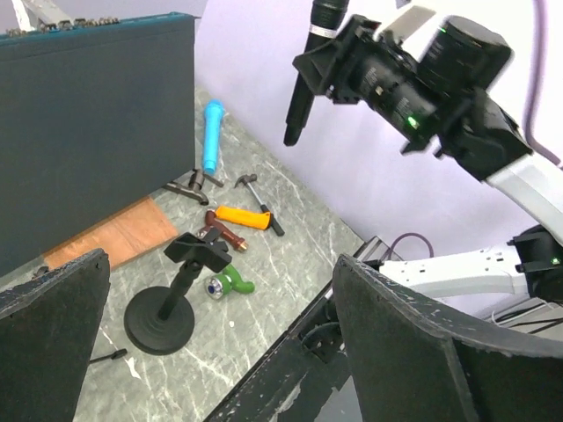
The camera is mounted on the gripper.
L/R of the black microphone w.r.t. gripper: Right
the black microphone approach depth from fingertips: 417 mm
